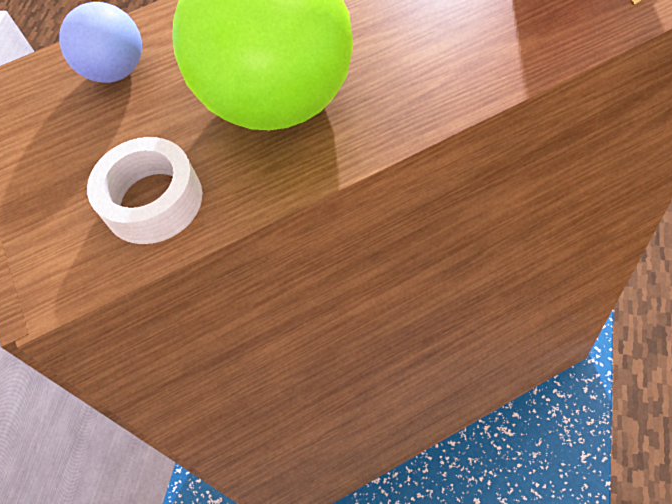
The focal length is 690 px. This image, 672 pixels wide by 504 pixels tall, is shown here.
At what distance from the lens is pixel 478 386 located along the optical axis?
72.7cm

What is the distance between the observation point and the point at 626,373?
159.0 cm

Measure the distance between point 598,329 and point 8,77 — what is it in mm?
656

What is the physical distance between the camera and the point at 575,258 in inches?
21.83

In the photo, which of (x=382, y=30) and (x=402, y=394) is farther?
(x=402, y=394)

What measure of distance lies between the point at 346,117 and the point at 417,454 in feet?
1.966

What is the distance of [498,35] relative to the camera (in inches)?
14.16

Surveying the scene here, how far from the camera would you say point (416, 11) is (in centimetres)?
37.6

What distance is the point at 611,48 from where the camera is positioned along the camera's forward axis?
34.6 cm

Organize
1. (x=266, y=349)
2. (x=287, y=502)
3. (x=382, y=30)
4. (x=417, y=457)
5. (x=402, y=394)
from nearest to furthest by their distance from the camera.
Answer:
(x=382, y=30), (x=266, y=349), (x=402, y=394), (x=287, y=502), (x=417, y=457)

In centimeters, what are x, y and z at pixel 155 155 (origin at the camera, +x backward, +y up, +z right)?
(-32.8, 4.5, -8.5)

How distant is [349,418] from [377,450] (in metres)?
0.152

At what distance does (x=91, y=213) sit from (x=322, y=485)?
0.497 m

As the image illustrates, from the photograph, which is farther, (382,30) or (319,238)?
(382,30)

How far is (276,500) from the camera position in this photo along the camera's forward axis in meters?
0.699

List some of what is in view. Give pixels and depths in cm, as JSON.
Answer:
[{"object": "ball", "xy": [100, 42], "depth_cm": 34.5}]

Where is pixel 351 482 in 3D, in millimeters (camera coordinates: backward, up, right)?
(-792, -267, 18)

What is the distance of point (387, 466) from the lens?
816 millimetres
